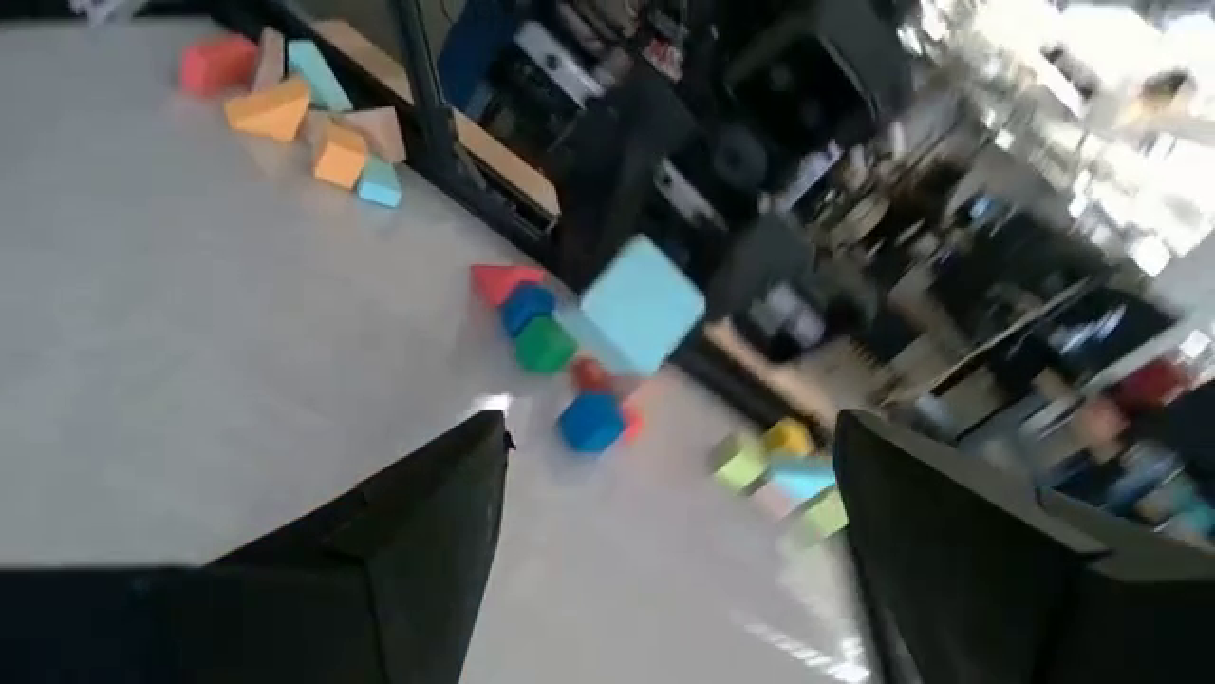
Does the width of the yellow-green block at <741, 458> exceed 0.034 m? Yes.
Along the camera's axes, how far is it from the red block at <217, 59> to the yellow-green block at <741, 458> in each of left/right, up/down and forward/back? Right by 0.375 m, down by 0.288 m and forward by 0.086 m.
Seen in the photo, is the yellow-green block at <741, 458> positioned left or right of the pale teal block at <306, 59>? Right.
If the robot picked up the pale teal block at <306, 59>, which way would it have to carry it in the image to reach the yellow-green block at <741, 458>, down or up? Down.
